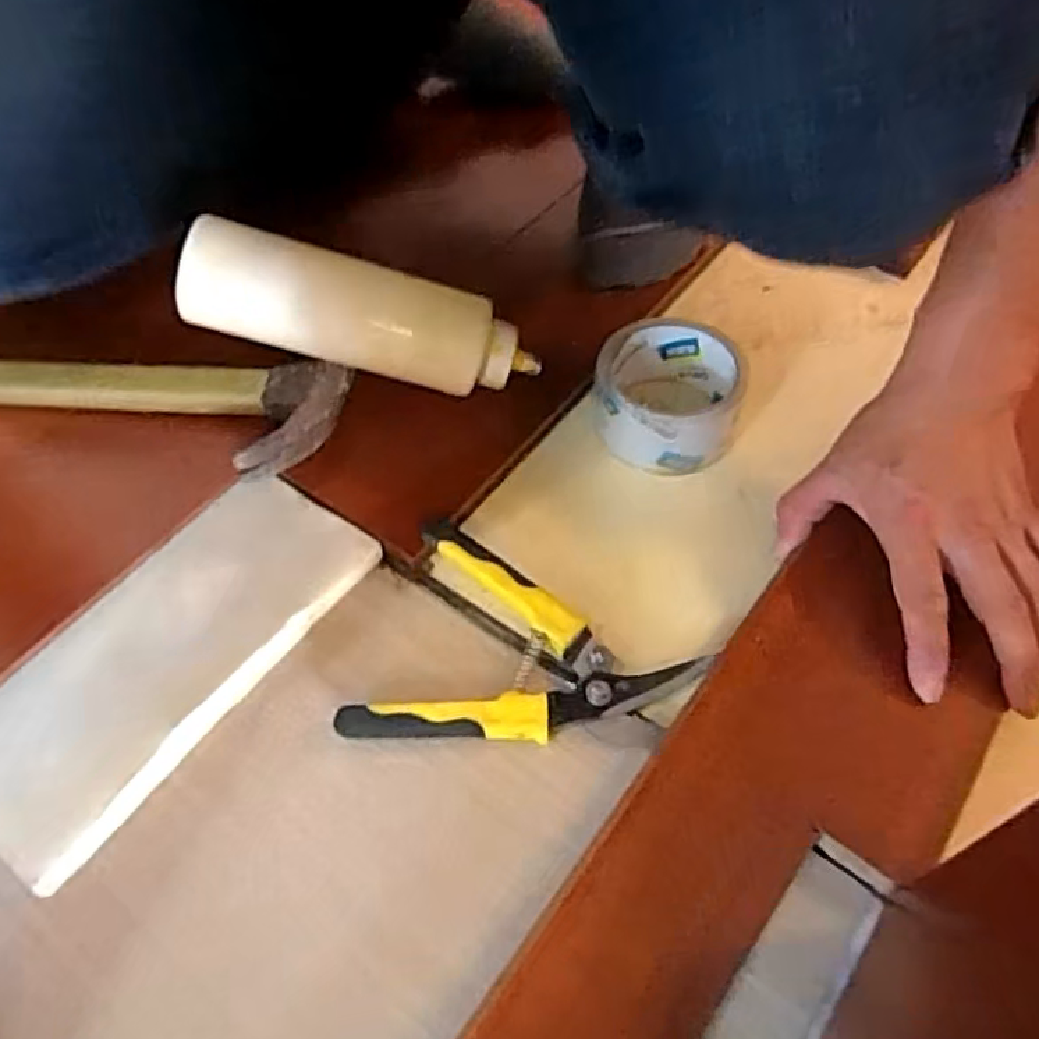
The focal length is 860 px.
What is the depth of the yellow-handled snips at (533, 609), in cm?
44.3
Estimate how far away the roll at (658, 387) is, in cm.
54.4
